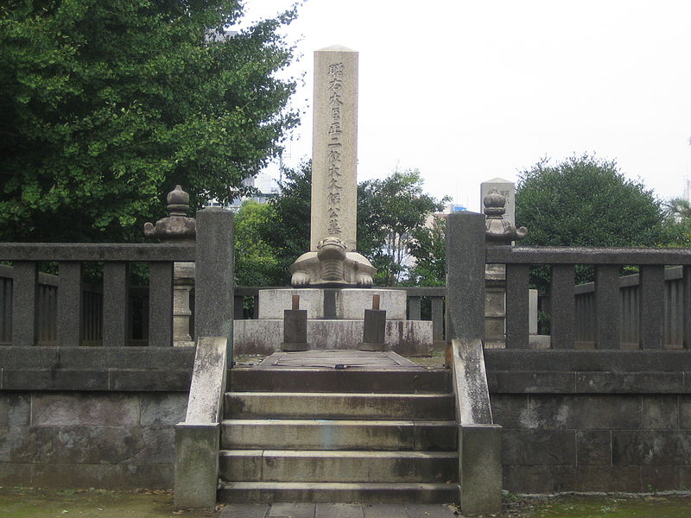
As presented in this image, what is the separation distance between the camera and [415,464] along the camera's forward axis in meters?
7.13

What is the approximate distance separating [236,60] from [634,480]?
14.6 metres

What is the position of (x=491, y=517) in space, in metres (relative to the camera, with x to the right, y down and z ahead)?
(1.18, 2.09, 6.72)

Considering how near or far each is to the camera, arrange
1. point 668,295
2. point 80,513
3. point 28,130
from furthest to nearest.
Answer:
point 28,130, point 668,295, point 80,513

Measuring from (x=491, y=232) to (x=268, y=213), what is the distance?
17.8m

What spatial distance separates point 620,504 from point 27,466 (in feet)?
17.3

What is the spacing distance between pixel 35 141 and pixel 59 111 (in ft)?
2.38

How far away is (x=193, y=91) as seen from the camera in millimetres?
17984

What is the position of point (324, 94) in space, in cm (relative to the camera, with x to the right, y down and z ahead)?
(-38, -296, 1498)

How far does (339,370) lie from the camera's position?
8.06 m

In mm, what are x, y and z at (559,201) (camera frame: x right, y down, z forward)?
(7213, -1938, 28062)

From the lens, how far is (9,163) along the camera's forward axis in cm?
1623

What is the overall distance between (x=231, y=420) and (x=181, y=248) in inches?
64.8

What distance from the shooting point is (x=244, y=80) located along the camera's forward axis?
18641mm

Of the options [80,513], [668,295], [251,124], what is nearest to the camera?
[80,513]

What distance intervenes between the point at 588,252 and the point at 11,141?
1251cm

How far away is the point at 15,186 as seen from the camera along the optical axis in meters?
15.8

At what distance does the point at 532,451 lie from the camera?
7523mm

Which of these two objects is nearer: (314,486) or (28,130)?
(314,486)

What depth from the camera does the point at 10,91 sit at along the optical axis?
15.2 metres

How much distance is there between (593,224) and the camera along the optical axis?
26781mm

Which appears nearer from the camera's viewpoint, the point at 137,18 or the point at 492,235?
the point at 492,235

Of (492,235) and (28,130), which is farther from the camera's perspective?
(28,130)
